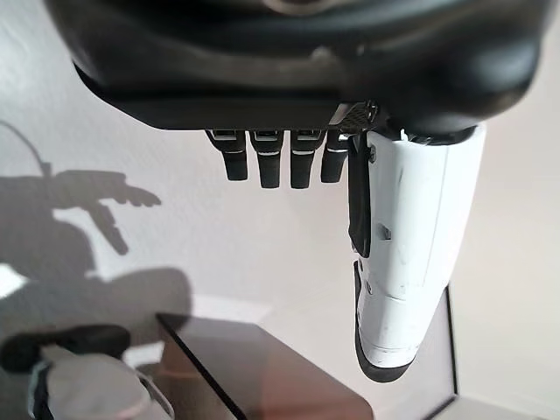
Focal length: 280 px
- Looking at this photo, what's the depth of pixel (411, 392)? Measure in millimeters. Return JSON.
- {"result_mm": 1212}
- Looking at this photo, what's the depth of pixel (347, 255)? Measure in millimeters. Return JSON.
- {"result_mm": 1036}
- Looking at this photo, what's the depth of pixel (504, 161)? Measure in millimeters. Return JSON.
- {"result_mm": 1212}
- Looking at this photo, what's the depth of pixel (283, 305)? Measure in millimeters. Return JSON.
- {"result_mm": 825}
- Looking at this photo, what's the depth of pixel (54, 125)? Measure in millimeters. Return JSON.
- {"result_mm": 526}
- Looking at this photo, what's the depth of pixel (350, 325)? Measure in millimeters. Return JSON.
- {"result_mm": 1006}
